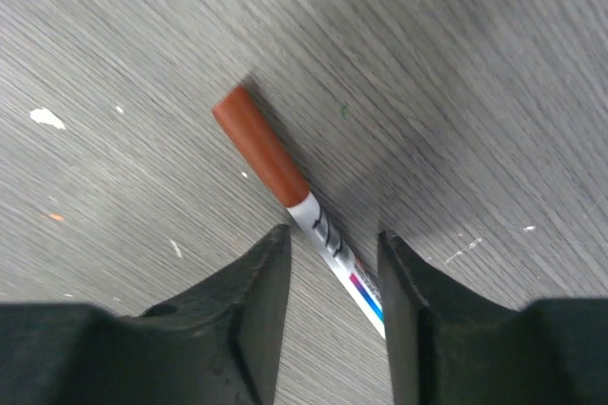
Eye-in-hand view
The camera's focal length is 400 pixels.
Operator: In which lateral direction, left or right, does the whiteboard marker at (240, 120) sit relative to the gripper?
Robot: left
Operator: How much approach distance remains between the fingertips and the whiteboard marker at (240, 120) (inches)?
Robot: 0.5 in
